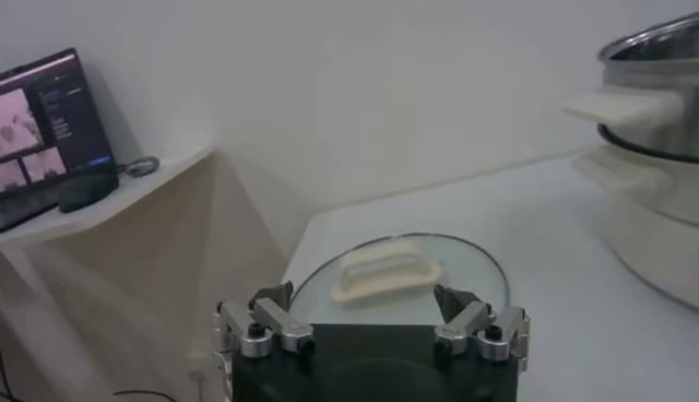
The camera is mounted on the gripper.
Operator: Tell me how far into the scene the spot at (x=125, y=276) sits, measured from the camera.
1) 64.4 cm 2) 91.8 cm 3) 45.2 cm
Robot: 2)
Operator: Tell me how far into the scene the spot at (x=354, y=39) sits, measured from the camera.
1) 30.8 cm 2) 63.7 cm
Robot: 2)
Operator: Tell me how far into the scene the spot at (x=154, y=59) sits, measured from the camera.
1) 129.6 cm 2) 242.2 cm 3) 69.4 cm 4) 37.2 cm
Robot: 3)
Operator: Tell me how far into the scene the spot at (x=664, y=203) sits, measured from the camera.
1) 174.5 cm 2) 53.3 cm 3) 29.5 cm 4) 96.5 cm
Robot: 3)
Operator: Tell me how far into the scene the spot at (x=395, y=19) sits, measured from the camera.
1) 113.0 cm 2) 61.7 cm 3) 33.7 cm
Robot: 2)
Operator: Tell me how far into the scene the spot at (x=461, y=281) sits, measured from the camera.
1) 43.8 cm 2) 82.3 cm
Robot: 1)
